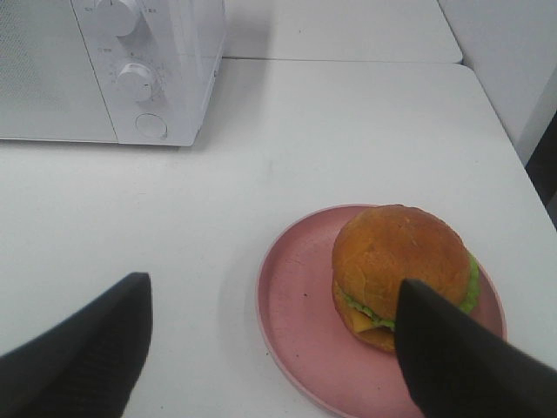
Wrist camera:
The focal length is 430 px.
fingertip distance (the pink plate near <296, 313>) (cm): 27.1
remaining stroke from the jaw tips to the burger near <400, 260> (cm): 16.2
the burger near <400, 260> left/right of gripper: right
